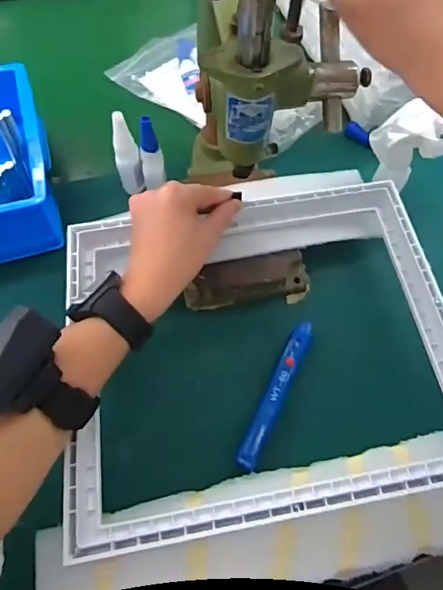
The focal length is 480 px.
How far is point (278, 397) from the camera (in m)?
0.43
